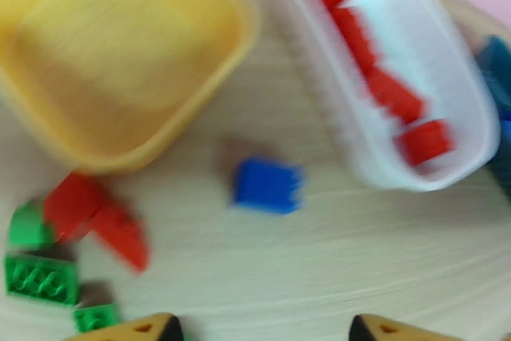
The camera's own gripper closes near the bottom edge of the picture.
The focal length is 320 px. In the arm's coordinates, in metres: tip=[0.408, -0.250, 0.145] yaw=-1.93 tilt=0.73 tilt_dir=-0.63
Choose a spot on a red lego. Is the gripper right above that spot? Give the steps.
Red lego: at (424, 142)
Spot straight below the gripper: (220, 282)
Error right in the picture ≈ 0.166 m
Error up in the picture ≈ 0.110 m
Picture right, in the arm's axes = (cos(yaw), sin(yaw)) = (cos(-1.93), sin(-1.93)) = (-0.352, -0.936)
Picture up, in the arm's axes = (-sin(yaw), cos(yaw)) = (0.936, -0.352)
Move = error right · picture right + error up · picture up = 0.166 · (-0.352, -0.936) + 0.110 · (0.936, -0.352) = (0.045, -0.194) m
Goal = tip + move = (0.408, -0.250) + (0.045, -0.194) = (0.453, -0.444) m
Length of the move = √(0.045² + (-0.194)²) = 0.199 m
Lined up (within 0.02 m)? 0.199 ≥ 0.02, so no
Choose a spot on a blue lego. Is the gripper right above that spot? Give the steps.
Blue lego: at (267, 186)
Spot straight below the gripper: (220, 282)
Error right in the picture ≈ 0.027 m
Error up in the picture ≈ 0.067 m
Picture right, in the arm's axes = (cos(yaw), sin(yaw)) = (cos(-1.93), sin(-1.93)) = (-0.352, -0.936)
Picture up, in the arm's axes = (-sin(yaw), cos(yaw)) = (0.936, -0.352)
Move = error right · picture right + error up · picture up = 0.027 · (-0.352, -0.936) + 0.067 · (0.936, -0.352) = (0.053, -0.049) m
Goal = tip + move = (0.408, -0.250) + (0.053, -0.049) = (0.461, -0.299) m
Length of the move = √(0.053² + (-0.049)²) = 0.072 m
Lined up (within 0.02 m)? 0.072 ≥ 0.02, so no
